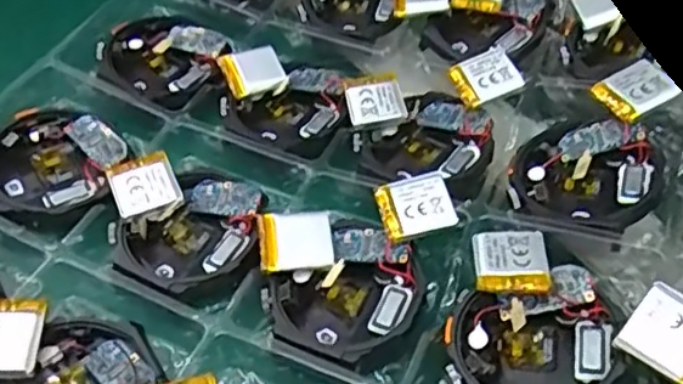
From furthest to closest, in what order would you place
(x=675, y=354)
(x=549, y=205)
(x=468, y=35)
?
(x=468, y=35) > (x=549, y=205) > (x=675, y=354)

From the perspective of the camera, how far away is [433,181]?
0.757 ft

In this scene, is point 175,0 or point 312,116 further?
point 175,0

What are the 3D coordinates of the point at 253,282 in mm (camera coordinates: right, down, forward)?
(-28, 28, 222)

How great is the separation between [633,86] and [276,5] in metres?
0.155

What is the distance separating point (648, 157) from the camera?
0.785 feet

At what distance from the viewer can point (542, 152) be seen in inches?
9.96

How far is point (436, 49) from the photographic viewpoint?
0.303 m

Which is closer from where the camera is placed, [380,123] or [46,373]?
[46,373]

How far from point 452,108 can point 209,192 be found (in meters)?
0.097

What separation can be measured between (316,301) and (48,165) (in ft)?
0.376

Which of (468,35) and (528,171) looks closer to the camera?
(528,171)

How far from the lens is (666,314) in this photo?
186 mm

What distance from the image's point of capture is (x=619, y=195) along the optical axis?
233mm

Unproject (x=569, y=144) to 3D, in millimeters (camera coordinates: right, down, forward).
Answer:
(81, -17, 252)

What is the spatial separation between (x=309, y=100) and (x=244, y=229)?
71 mm

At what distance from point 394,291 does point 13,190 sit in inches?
5.49

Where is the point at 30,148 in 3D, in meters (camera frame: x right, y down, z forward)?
(-0.114, -0.016, 0.261)

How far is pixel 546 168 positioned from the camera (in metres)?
0.249

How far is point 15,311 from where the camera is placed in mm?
205

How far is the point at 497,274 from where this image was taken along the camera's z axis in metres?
0.209

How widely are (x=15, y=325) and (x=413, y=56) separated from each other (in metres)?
0.187

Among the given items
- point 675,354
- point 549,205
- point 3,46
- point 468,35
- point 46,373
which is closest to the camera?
point 675,354
